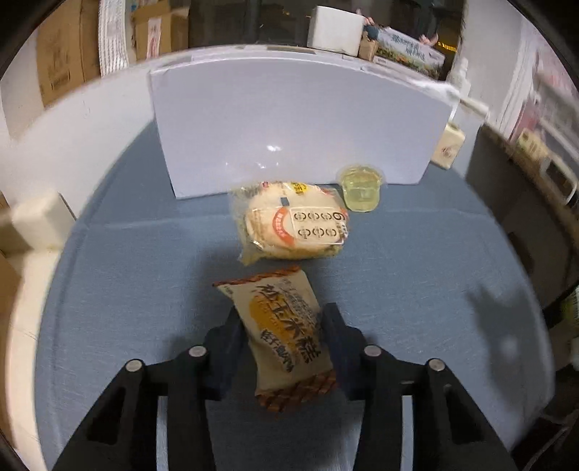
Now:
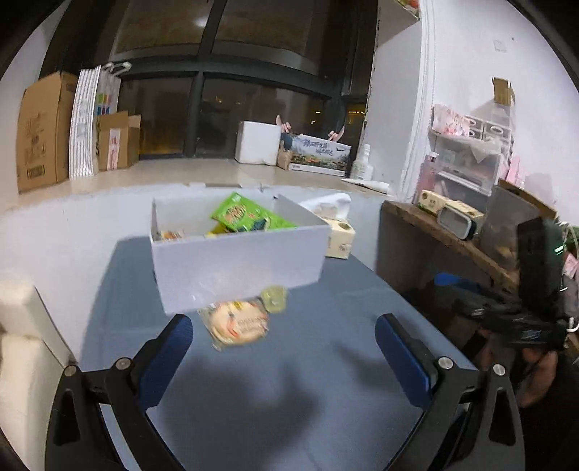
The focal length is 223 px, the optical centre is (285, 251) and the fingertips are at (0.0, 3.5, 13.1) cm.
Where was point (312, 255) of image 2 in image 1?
[422, 142]
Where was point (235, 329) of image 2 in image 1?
[289, 229]
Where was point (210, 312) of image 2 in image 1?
[249, 194]
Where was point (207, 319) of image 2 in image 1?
[241, 206]
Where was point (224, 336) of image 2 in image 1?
[266, 240]
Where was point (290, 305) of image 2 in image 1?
[383, 207]
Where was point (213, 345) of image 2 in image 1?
[241, 254]
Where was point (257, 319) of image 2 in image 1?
[330, 214]
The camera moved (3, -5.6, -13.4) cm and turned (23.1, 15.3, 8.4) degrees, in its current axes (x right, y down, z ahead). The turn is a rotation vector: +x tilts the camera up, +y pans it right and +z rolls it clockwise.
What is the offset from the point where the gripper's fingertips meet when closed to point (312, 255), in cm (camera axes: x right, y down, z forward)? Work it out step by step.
In image 1: (422, 142)
Lens distortion: too large to triangulate
Estimated depth ~ 38.2 cm
Right of the camera = (x - centre x) * depth / focal length = (312 - 285) * 38.2 / 223 = 4.6 cm
Down from the camera = (y - centre y) * depth / focal length = (255 - 251) * 38.2 / 223 = 0.7 cm
From the fingertips = (right, down, depth) - fingertips = (4.6, 0.7, 38.2) - (0.0, 3.5, 13.1) = (4.6, -2.8, 25.1) cm
Between the fingers? no
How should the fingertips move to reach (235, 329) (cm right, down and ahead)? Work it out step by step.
In image 1: (289, 229)
Lens distortion: small
Without the rotation = (289, 229) rotated by (-23.1, -15.3, -8.4) degrees = (230, 327)
Parallax in x = 230 - 235 = -5 px, too small to triangulate
Estimated depth ~ 27.0 cm
Right of the camera ~ -6.4 cm
Down from the camera ~ 10.1 cm
From the fingertips = (right, down, depth) - fingertips = (-6.4, 10.1, 27.0) - (0.0, 3.5, 13.1) = (-6.4, 6.6, 13.9) cm
Between the fingers? no
